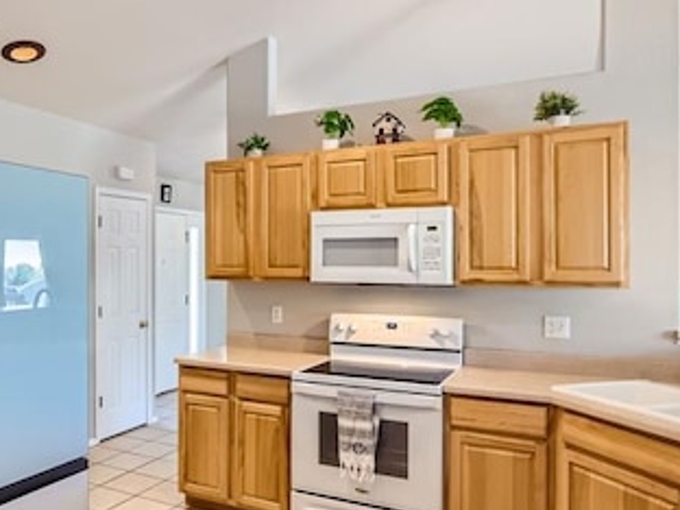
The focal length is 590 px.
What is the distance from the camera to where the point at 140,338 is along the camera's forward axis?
16.7 feet

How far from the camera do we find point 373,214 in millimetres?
3260

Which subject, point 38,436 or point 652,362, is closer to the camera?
point 38,436

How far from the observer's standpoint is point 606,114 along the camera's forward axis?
3.16m

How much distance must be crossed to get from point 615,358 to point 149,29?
10.0ft

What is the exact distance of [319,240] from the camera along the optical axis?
337 centimetres

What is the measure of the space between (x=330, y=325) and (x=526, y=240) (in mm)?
1225

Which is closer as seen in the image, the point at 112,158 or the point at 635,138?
the point at 635,138

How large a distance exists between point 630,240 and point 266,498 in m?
2.25

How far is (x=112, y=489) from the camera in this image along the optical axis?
3.65 meters

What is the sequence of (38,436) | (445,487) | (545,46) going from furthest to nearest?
(545,46), (445,487), (38,436)

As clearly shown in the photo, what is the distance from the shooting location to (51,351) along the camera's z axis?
1.68 meters

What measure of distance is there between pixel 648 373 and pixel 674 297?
1.23ft

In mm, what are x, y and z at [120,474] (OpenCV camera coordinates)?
(-1579, 1569, 3937)

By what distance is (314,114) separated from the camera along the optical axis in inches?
148

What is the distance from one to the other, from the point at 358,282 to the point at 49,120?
8.64 feet

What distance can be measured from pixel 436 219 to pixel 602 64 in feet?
3.54

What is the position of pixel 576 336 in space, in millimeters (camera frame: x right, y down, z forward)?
(1139, 417, 3215)

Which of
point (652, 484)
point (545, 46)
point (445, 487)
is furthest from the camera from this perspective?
point (545, 46)

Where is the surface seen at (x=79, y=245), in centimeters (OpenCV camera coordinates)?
(-87, -3, 183)

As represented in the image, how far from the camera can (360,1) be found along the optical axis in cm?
352

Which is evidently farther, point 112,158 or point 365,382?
point 112,158

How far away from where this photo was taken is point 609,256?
9.58 ft
